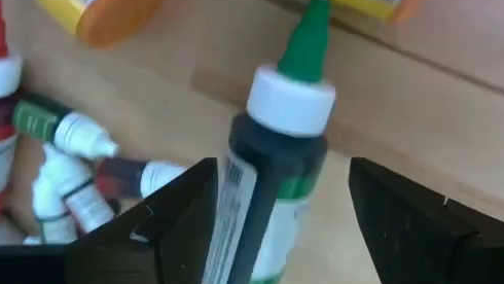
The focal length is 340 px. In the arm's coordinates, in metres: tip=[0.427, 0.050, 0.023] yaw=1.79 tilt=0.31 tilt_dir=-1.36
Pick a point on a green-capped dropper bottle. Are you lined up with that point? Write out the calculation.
Green-capped dropper bottle: at (278, 144)
Going straight down, the gripper lands at: (292, 176)
Gap right in the picture ≈ -0.004 m
Gap up in the picture ≈ 0.012 m
Picture right, in the arm's axes = (cos(yaw), sin(yaw)) = (cos(1.79), sin(1.79)) = (-0.217, 0.976)
Picture up, in the arm's axes = (-sin(yaw), cos(yaw)) = (-0.976, -0.217)
Move = gap right · picture right + gap up · picture up = -0.004 · (-0.217, 0.976) + 0.012 · (-0.976, -0.217) = (-0.011, -0.007) m
New position = tip + move = (0.427, 0.050) + (-0.011, -0.007) = (0.416, 0.043) m
Length of the move = √((-0.011)² + (-0.007)²) = 0.013 m
Lined up (within 0.02 m)? 0.013 < 0.02, so yes
